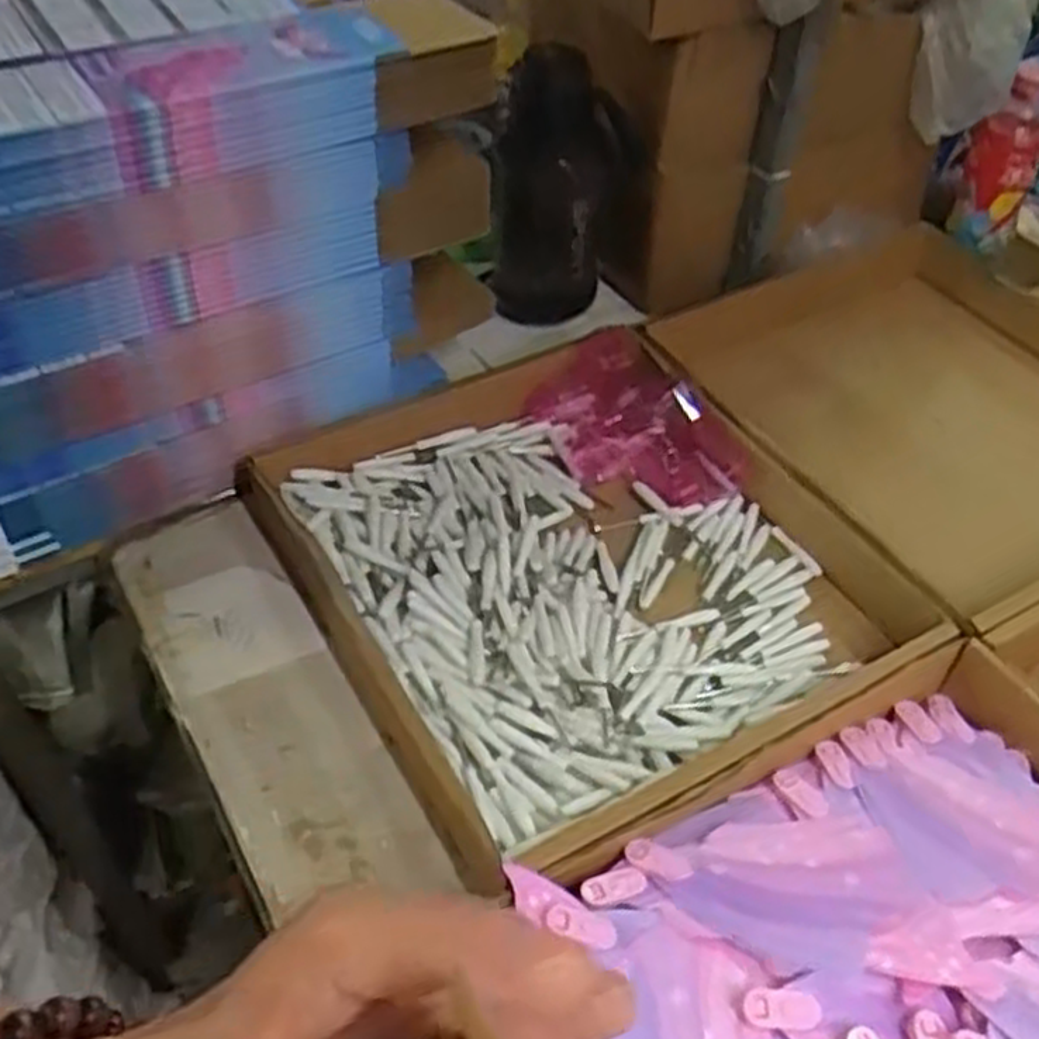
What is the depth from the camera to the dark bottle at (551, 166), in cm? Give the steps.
Edges: (560, 43), (560, 323)
Physical size across the view ≈ 24.5 cm
Size in the image = 323 - 43 = 280 px
Focal length ≈ 1030 px
Depth = focal length × physical size / size in the image = 1030 × 24.5 / 280 = 90.1 cm
